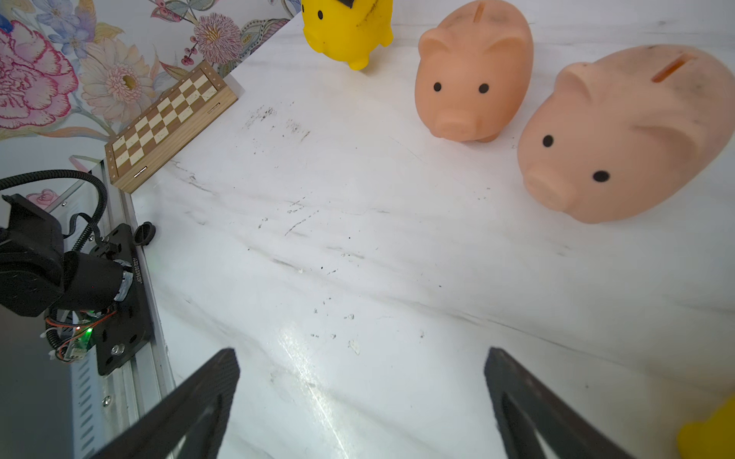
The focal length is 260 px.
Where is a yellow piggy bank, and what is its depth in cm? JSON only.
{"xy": [345, 26], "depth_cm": 28.5}
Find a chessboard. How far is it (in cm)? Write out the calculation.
Location: (151, 139)
Edge pixels: (109, 176), (220, 78)
Size in the image = √((220 - 109)² + (176 - 78)²) = 148 px
Physical size ≈ 23.7 cm
Distance = focal length × physical size / size in the image = 260 × 23.7 / 148 = 41.6 cm
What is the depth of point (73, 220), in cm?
43.5
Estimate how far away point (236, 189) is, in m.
0.361
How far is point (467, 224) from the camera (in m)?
0.247
